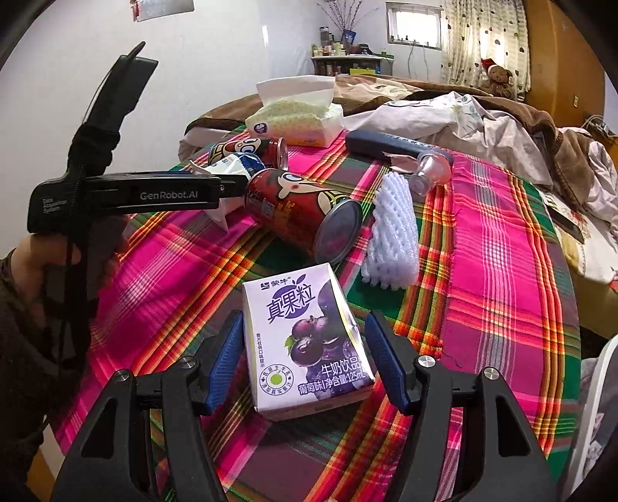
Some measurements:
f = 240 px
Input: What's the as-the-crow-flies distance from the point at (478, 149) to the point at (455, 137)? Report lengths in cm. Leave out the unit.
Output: 7
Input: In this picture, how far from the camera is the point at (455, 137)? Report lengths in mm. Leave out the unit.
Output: 436
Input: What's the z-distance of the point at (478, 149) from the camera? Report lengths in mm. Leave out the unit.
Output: 427
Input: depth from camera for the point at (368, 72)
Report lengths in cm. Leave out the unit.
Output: 166
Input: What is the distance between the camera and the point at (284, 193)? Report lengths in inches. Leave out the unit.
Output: 6
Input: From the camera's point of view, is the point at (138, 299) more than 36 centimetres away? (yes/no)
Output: No
